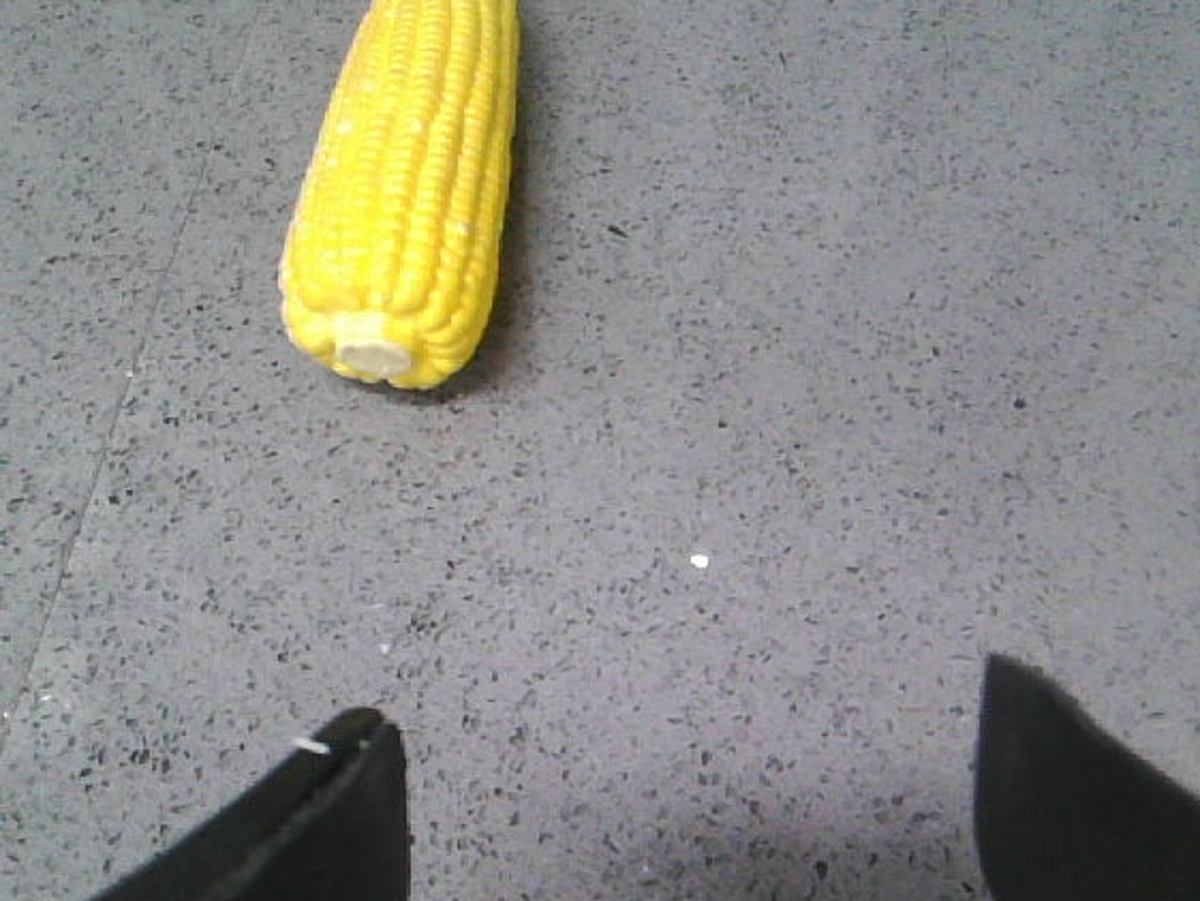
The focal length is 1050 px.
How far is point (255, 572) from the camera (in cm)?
25.0
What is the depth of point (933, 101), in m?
0.352
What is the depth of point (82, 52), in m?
0.338
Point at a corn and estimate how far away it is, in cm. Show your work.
Location: (392, 240)
Opposite edges: (308, 172), (505, 201)
Apparent span = sqrt((505 - 308)^2 + (201 - 172)^2) = 199 px
Physical span ≈ 4.9 cm
Depth = focal length * physical span / apparent span = 1050 * 4.9 / 199 = 25.9 cm
